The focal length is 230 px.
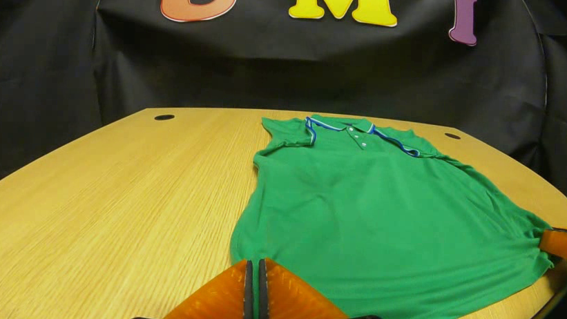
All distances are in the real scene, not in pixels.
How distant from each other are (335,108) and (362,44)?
257 millimetres

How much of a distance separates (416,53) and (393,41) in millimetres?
101

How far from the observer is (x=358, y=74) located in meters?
0.622

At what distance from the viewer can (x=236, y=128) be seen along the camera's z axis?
45.5 cm

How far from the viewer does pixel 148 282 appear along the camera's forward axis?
123 mm

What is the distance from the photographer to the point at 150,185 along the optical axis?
9.64 inches

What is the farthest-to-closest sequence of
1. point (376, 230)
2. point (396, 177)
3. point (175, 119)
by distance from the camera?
point (175, 119) > point (396, 177) > point (376, 230)

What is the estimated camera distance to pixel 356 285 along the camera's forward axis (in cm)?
13.8

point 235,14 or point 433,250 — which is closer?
point 433,250

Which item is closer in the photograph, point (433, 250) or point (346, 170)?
point (433, 250)

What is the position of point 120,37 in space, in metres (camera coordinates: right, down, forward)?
(-0.550, -0.498, 0.504)

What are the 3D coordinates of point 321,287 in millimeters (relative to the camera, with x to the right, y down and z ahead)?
(31, 107, 138)

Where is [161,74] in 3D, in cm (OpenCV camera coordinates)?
(-39.0, -32.2, 60.0)

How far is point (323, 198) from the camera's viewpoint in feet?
0.791

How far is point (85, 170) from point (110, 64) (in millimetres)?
580

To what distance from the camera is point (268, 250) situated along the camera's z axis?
0.168 meters

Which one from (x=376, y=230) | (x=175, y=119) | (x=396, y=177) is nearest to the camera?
(x=376, y=230)

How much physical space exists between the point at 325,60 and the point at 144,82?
59.8 centimetres

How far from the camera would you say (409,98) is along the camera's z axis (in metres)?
0.659

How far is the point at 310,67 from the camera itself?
0.610 metres

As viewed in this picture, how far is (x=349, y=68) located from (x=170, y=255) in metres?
0.688

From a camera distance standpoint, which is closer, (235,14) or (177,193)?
(177,193)

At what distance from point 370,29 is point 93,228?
829mm
